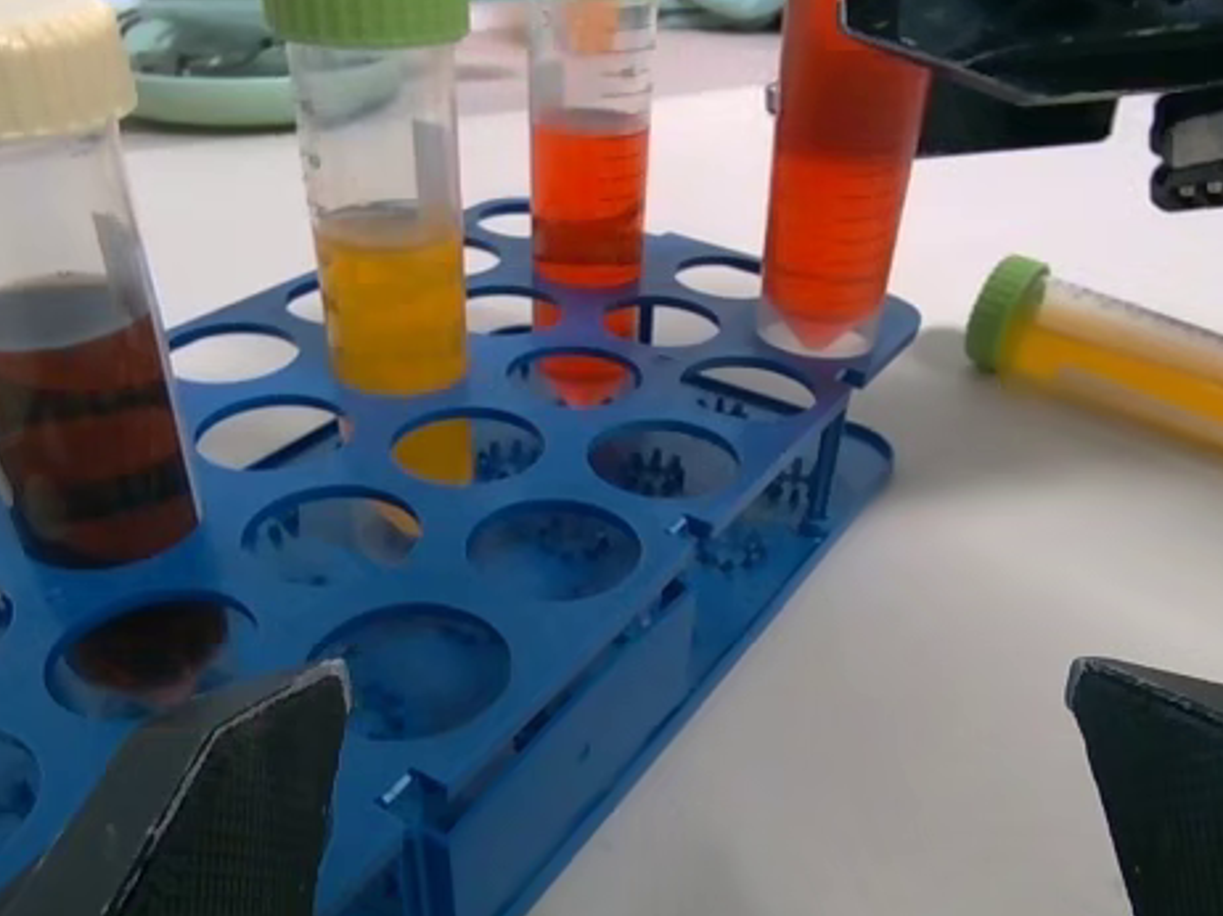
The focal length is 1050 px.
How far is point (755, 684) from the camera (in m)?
0.21
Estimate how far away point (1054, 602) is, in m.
0.24
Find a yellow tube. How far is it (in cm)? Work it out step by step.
Location: (1187, 374)
Edges: (1162, 432), (1201, 328)
Apparent span = sqrt((1201 - 1162)^2 + (432 - 328)^2) = 111 px
Real span ≈ 3.2 cm
Depth = focal length * real span / apparent span = 1050 * 3.2 / 111 = 30.3 cm
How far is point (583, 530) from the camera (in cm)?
18.3
